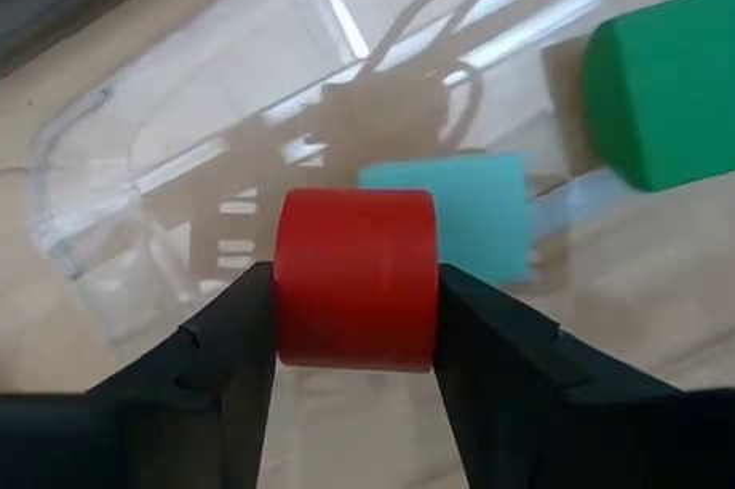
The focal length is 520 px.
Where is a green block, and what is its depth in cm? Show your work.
Position in the image: (686, 79)
Opposite edges: (661, 3), (708, 176)
Apparent size = sqrt((708 - 661)^2 + (176 - 3)^2) = 179 px
Actual size ≈ 3.8 cm
Depth = focal length * actual size / apparent size = 520 * 3.8 / 179 = 11.0 cm
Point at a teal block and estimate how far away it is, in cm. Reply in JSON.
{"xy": [467, 210], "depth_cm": 11.6}
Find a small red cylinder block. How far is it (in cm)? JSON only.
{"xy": [357, 280], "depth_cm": 9.3}
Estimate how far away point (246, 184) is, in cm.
14.4
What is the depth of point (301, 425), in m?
0.152
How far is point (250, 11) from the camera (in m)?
0.137
